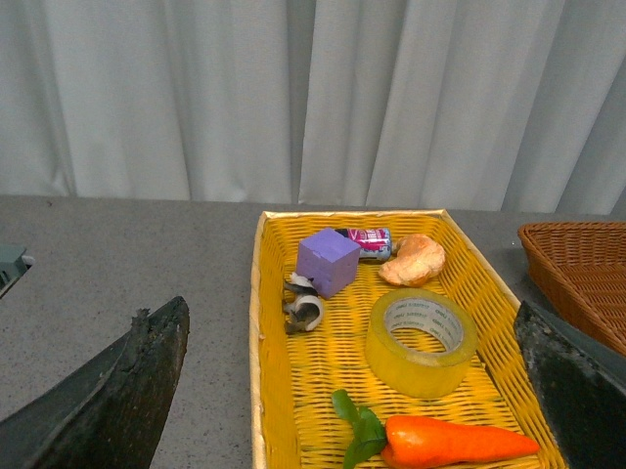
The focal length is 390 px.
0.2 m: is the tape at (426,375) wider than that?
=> No
